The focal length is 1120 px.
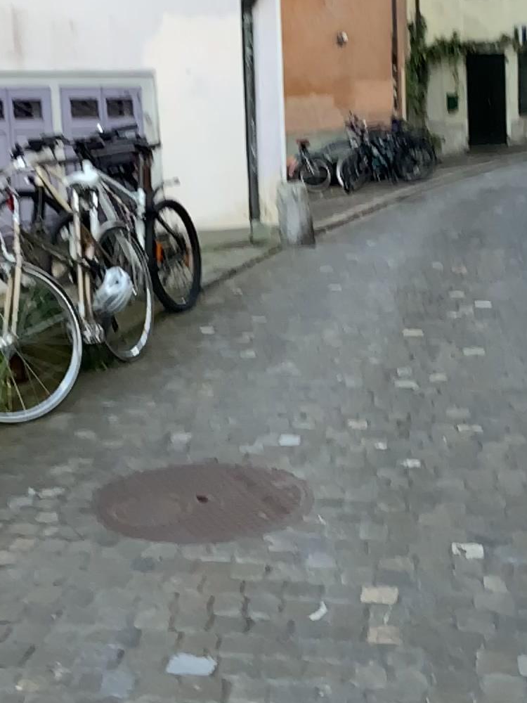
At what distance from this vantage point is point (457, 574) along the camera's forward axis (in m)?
3.09

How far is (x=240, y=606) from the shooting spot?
2.95m

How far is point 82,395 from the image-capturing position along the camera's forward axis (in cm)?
489

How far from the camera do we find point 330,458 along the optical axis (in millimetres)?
4024

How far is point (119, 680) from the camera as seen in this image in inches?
102

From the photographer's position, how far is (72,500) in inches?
147

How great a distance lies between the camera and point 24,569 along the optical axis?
10.5 ft

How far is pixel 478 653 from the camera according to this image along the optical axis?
8.79 feet

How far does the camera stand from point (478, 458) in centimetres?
396
